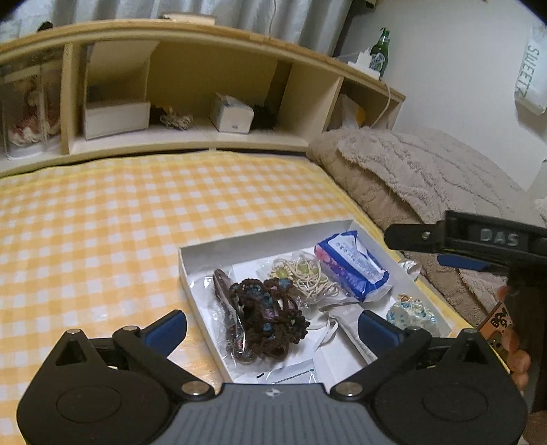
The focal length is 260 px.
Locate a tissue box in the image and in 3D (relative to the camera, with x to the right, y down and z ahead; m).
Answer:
(231, 114), at (-0.112, -0.295, 0.657)

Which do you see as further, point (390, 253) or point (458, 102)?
point (458, 102)

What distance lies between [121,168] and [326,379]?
0.506m

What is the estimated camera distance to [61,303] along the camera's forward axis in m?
0.222

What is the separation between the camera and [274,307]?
25.3 cm

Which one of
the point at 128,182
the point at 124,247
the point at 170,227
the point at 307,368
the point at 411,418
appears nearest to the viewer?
the point at 411,418

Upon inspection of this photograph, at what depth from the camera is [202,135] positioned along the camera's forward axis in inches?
24.58

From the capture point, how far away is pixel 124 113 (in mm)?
520

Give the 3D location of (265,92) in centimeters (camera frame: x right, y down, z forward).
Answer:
(-2.8, -46.3, 84.2)

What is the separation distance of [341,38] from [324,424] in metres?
1.330

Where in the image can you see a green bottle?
[382, 50]

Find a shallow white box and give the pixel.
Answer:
[189, 268]

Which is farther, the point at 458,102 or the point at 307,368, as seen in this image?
the point at 458,102

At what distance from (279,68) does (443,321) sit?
87.8cm

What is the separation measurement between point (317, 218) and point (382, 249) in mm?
150

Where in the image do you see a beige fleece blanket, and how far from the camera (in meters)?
(412,172), 0.512 meters

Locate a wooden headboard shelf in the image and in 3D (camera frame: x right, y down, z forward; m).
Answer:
(203, 140), at (-0.170, -0.204, 0.604)

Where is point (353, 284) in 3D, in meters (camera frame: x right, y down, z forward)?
(0.116, 0.087, 0.354)

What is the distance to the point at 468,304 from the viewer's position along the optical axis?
1.315 feet

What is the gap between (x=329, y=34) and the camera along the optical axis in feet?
2.761

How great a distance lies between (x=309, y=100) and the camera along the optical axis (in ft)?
2.524

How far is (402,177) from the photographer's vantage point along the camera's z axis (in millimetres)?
523
